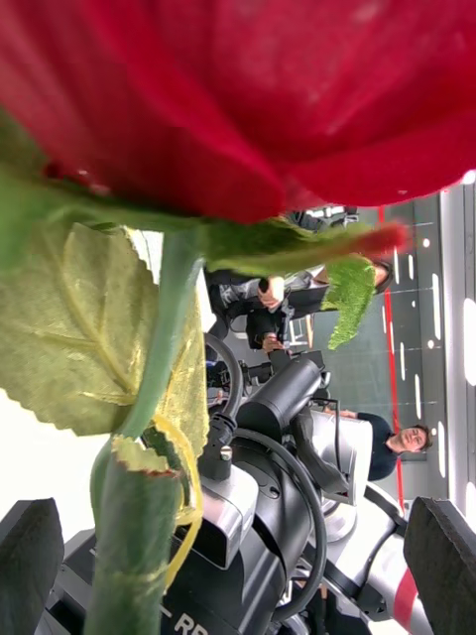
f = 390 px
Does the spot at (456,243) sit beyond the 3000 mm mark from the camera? yes
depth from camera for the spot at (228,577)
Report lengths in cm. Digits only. 19
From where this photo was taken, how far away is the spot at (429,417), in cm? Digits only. 451
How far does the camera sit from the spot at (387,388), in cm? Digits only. 450
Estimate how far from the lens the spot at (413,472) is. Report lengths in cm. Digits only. 440
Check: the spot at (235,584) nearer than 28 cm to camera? yes
